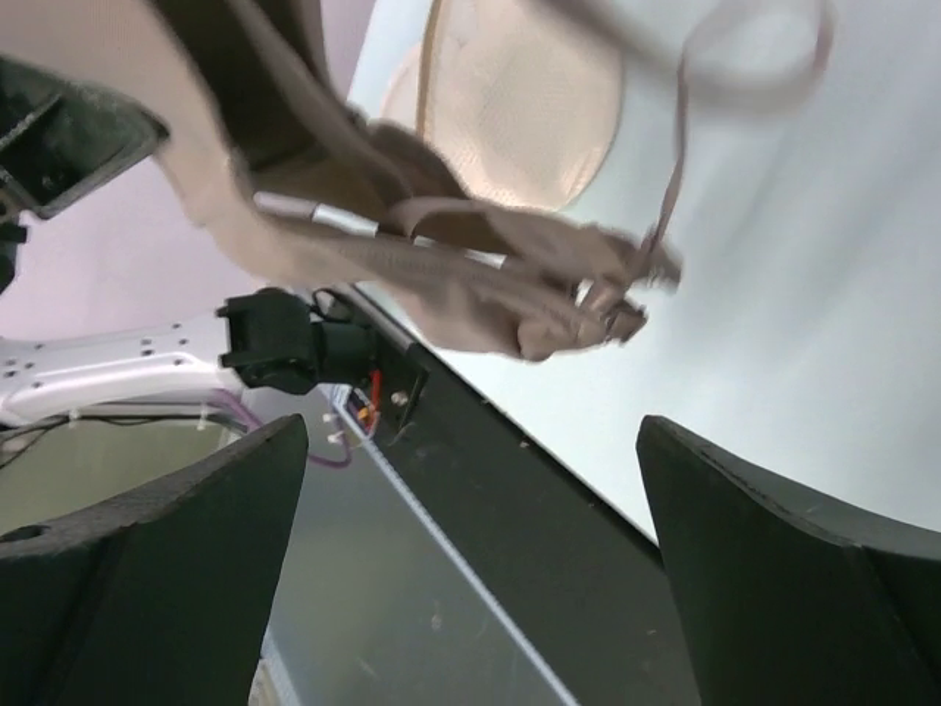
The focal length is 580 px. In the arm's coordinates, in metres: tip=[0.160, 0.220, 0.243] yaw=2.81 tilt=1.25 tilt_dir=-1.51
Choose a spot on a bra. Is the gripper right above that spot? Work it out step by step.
Bra: at (441, 265)
Spot straight below the gripper: (797, 430)
Gap right in the picture ~ -0.004 m
Gap up in the picture ~ 0.040 m
Picture right, in the arm's axes = (cos(yaw), sin(yaw)) = (cos(2.81), sin(2.81)) = (-0.946, 0.326)
Picture up, in the arm's axes = (-sin(yaw), cos(yaw)) = (-0.326, -0.946)
Move = gap right * picture right + gap up * picture up = -0.004 * (-0.946, 0.326) + 0.040 * (-0.326, -0.946) = (-0.009, -0.039) m
Goal = tip + move = (0.160, 0.220) + (-0.009, -0.039) = (0.151, 0.181) m
Distance to move = sqrt((-0.009)**2 + (-0.039)**2) = 0.040 m
Lined up (within 0.02 m)? 0.040 >= 0.02, so no
